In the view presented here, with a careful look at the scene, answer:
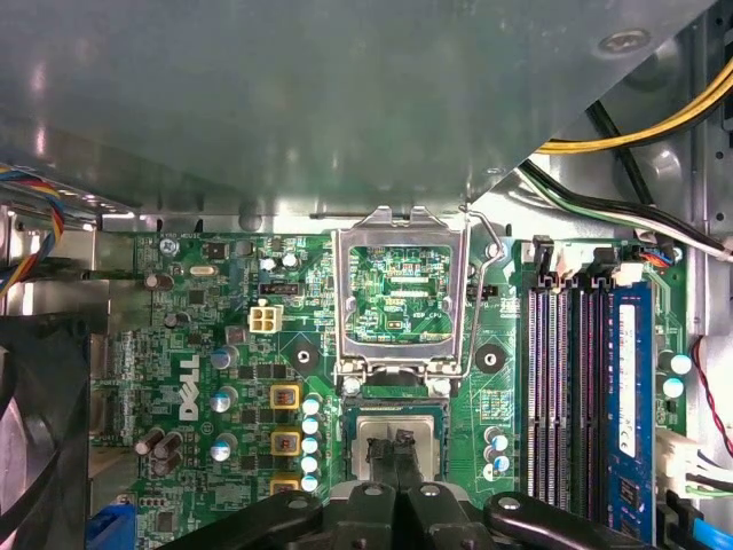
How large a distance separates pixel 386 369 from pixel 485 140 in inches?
4.11

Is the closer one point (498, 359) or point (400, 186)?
point (400, 186)

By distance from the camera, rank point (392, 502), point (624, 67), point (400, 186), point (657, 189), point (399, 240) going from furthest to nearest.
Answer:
point (657, 189)
point (399, 240)
point (400, 186)
point (392, 502)
point (624, 67)

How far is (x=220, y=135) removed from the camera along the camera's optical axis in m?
0.093

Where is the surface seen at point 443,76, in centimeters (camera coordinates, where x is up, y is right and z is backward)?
(3.0, 1.2, -6.6)

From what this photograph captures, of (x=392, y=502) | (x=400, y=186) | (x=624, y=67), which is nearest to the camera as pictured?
(x=624, y=67)

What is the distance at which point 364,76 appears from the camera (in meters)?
0.066

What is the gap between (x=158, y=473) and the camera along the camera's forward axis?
0.170 meters

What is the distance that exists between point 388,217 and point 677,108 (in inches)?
5.60

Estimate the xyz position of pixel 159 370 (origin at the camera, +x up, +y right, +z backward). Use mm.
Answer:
(-35, -83, -183)

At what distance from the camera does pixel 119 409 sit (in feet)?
0.598

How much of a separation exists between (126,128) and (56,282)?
8.9 cm

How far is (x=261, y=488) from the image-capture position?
0.181 m

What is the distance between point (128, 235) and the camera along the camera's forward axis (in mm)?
183

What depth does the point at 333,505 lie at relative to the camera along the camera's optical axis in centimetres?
10.3

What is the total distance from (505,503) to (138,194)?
0.143 meters

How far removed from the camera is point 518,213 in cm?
19.1

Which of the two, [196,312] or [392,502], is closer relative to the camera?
[392,502]

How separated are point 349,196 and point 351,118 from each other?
0.067 meters

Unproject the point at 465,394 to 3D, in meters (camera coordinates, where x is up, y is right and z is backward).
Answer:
(-0.045, 0.040, -0.182)

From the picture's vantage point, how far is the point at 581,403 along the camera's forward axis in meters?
0.175

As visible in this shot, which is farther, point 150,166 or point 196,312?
point 196,312

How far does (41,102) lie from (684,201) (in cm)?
22.3
